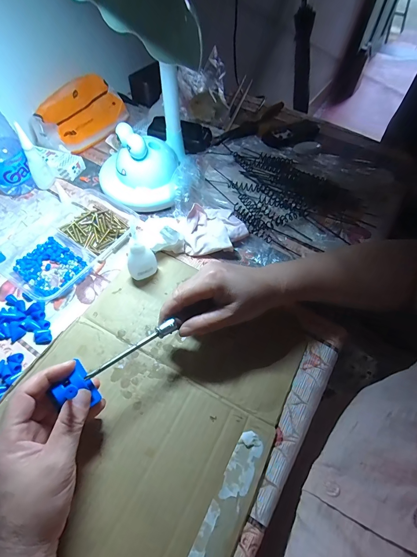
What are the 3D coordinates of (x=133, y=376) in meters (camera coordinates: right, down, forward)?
(-0.079, 0.103, 0.310)

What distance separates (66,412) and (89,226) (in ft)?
0.874

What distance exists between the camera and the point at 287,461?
0.907ft

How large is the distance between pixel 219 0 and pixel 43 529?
103.9cm

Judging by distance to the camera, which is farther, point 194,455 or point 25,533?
point 194,455

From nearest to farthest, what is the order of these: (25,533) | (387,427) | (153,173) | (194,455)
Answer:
(25,533) < (387,427) < (194,455) < (153,173)

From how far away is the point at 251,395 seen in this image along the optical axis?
0.995 feet

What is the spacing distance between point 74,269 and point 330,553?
14.73 inches

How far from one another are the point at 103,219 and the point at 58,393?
25.8 centimetres

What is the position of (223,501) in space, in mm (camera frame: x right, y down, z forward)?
(13, 193, 254)

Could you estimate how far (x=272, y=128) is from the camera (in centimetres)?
56.3

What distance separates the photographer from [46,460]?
209 millimetres

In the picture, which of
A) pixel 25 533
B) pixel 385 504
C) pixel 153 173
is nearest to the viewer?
pixel 25 533

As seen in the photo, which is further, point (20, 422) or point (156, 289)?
point (156, 289)

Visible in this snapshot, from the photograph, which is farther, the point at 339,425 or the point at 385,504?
the point at 339,425

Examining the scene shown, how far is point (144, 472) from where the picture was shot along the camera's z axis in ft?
0.855

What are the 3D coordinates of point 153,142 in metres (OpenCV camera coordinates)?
(-0.081, -0.197, 0.427)

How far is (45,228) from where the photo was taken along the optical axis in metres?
0.421

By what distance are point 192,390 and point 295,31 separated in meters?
1.580

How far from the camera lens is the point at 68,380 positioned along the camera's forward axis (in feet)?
0.824

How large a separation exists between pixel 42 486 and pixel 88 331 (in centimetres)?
16.0

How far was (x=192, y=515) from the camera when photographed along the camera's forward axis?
0.248 meters

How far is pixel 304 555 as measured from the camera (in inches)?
8.37
